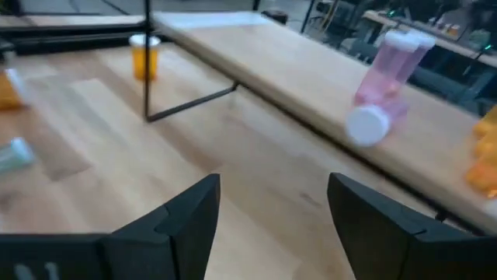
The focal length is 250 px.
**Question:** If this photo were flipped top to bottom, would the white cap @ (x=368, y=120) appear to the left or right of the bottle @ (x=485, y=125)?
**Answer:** left

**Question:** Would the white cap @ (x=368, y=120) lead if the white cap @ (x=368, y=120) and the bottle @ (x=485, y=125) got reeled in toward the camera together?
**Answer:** yes

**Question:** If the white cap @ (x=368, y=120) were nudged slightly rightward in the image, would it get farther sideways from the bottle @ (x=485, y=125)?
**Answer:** no

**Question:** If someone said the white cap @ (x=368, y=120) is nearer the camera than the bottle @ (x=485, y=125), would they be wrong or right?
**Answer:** right

